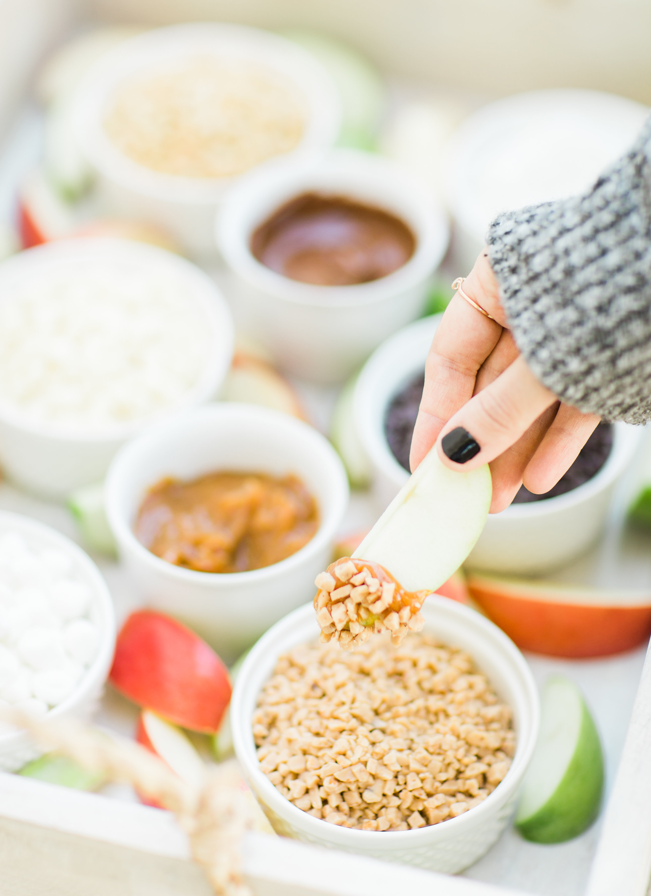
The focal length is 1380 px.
the green apple slice near 561,769 depth ... 431 millimeters
the apple slice with pale flesh near 404,555 camera depth ... 390 millimeters
dist the green apple slice near 561,769 to the small white bowl near 434,837 ... 55 millimeters
closer one (the point at 523,312, the point at 60,290) ... the point at 523,312
the apple slice with pale flesh near 404,555 to the bowl of toffee bits near 390,736 straight line ... 68 millimeters
lens-to-bowl of toffee bits near 390,736 distance ... 426 millimeters
distance camera to the small white bowl near 434,837 ... 397 millimeters
